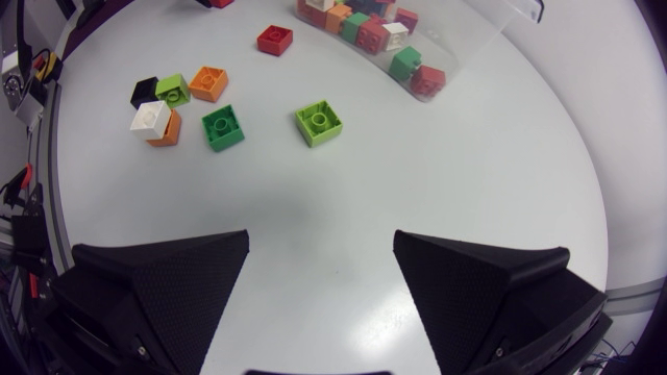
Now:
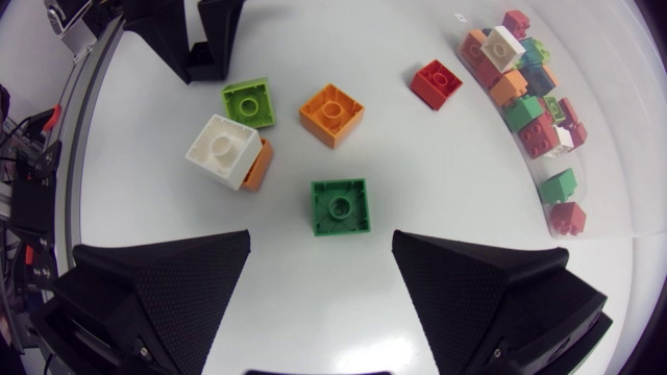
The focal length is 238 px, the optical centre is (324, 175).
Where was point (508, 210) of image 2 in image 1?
[361, 96]
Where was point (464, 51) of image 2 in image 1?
[301, 11]
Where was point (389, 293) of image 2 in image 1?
[277, 175]
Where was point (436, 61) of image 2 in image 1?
[271, 26]
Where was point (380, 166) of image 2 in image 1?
[247, 101]
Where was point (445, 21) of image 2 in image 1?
out of view
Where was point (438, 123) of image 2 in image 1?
[285, 64]
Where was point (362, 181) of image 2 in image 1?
[229, 108]
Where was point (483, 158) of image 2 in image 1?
[326, 71]
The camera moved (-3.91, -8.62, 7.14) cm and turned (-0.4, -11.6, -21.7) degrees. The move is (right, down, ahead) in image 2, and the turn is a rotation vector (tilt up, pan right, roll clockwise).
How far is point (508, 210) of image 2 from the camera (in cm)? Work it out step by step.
Match in image 1: (361, 96)
Lens distortion: too large to triangulate
Depth ≈ 15.4 cm
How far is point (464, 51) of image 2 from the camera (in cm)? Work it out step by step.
Match in image 1: (301, 11)
Lens distortion: too large to triangulate
Depth ≈ 18.8 cm
